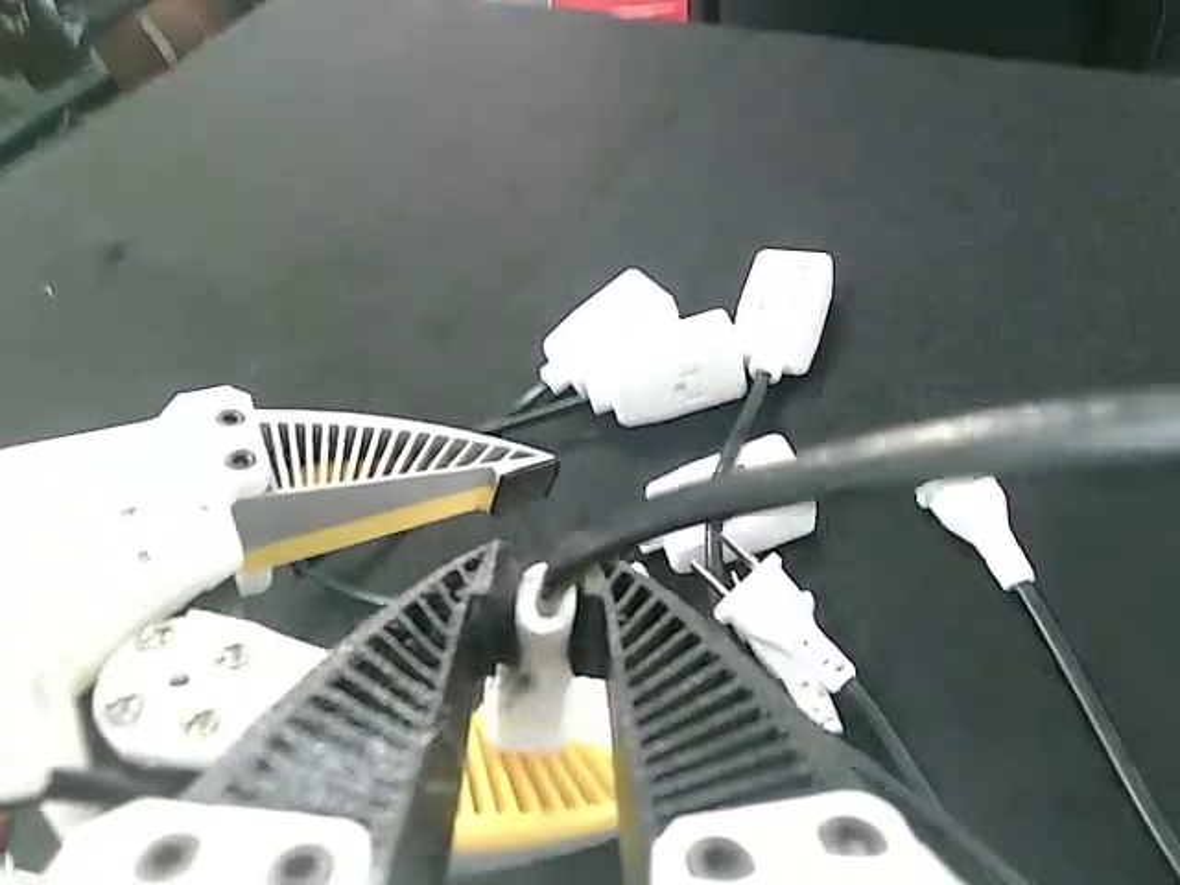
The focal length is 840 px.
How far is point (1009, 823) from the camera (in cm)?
20.3
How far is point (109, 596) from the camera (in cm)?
14.1
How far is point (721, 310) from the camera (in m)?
0.290
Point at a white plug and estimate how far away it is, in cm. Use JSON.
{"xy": [784, 303], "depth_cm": 28.8}
